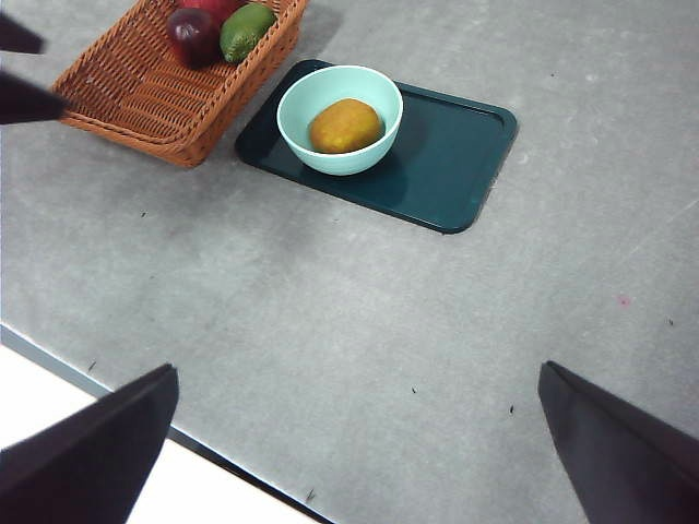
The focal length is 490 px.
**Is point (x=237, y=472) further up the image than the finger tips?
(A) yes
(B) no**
(B)

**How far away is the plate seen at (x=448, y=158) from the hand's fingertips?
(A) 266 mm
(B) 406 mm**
(B)

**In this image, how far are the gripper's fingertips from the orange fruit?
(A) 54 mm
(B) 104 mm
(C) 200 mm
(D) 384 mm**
(D)

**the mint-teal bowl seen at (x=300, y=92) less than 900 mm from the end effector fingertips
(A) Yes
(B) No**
(A)

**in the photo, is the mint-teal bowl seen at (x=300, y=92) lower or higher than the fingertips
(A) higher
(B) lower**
(A)

